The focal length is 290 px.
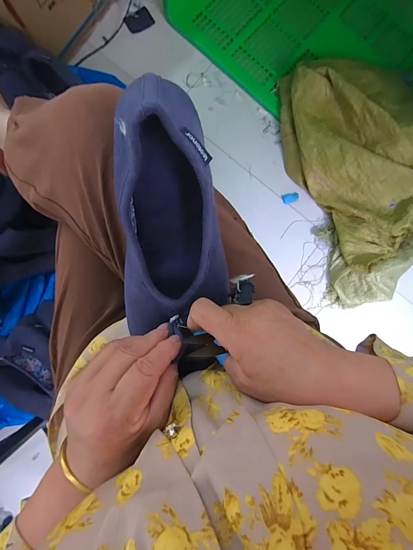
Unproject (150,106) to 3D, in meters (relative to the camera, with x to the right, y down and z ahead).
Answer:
(-0.035, -0.105, 0.181)

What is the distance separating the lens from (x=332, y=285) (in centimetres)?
86.1

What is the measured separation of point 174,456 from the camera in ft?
0.574

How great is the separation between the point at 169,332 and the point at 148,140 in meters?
0.161

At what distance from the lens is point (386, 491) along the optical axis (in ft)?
0.449

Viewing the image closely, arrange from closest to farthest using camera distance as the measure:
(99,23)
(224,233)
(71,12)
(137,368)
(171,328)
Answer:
1. (137,368)
2. (171,328)
3. (224,233)
4. (71,12)
5. (99,23)

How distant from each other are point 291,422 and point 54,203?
308 millimetres

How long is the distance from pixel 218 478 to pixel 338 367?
0.382 feet

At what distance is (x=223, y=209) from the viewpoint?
325mm

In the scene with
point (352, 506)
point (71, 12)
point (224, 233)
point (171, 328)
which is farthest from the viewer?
point (71, 12)

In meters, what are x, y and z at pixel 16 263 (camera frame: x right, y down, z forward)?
(-0.509, -0.031, 0.782)

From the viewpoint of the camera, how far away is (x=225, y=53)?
2.980ft

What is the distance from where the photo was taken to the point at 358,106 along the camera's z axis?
760 millimetres

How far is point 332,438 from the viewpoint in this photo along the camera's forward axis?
6.55 inches

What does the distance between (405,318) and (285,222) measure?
534 millimetres

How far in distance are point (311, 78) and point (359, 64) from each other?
155 millimetres

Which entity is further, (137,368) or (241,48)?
(241,48)

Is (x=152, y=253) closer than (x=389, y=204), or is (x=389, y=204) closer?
(x=152, y=253)

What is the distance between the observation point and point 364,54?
906 millimetres

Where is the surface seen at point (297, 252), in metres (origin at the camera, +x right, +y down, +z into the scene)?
(0.282, -0.069, 0.886)

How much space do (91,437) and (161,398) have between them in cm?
5.7

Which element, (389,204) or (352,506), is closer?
(352,506)

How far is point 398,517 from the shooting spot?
130 mm
